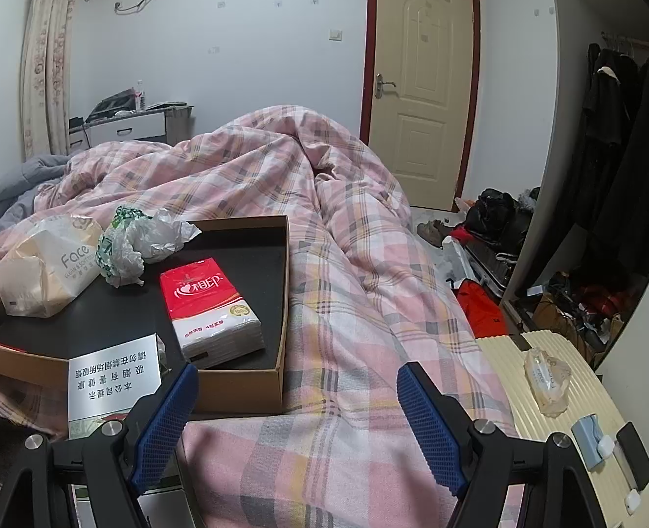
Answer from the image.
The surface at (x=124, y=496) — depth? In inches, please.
approximately 1.5 inches
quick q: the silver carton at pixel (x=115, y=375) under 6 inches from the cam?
yes
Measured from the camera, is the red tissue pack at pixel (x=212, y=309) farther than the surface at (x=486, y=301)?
no
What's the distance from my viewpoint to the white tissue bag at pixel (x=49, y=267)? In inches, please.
approximately 7.0 inches
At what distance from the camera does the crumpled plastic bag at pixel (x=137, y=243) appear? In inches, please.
approximately 8.6 inches
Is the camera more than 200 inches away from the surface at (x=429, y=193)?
no
